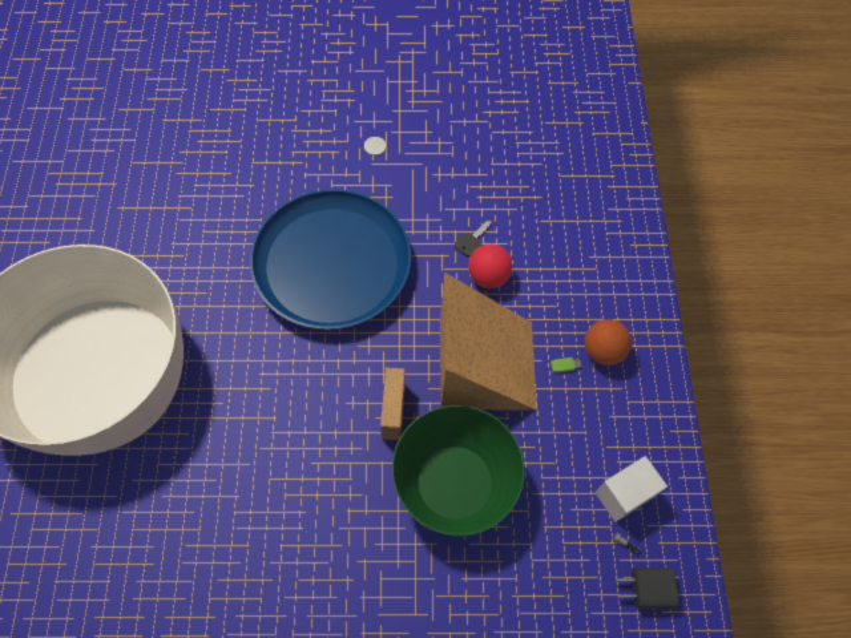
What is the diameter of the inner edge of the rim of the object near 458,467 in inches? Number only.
4.2
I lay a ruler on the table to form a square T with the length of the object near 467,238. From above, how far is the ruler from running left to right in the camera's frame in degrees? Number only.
38
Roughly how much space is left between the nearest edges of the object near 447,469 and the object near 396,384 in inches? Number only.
0.3
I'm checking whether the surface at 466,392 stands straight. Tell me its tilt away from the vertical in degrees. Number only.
0
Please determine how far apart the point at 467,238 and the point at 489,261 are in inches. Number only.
2.5
